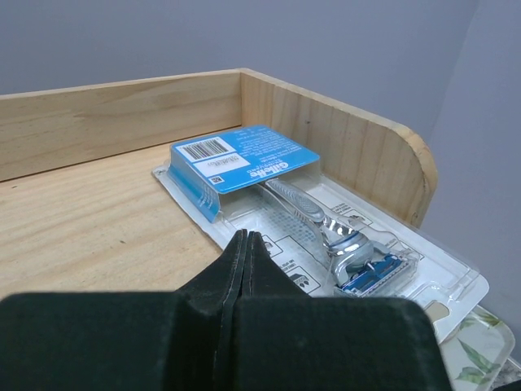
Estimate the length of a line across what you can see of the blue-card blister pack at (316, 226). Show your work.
Actual span ≈ 19.5 cm
Edge pixels: (171, 146), (469, 311)
Span in pixels = √((469 − 171)² + (311 − 146)²) = 341 px
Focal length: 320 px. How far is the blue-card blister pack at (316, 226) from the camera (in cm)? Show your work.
Depth = focal length × actual span ÷ span in pixels = 320 × 19.5 ÷ 341 = 18.3 cm
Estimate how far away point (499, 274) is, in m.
0.61
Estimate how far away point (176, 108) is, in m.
0.26
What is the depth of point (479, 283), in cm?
16.0
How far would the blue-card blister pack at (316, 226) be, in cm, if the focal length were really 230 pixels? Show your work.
Depth = focal length × actual span ÷ span in pixels = 230 × 19.5 ÷ 341 = 13.2 cm
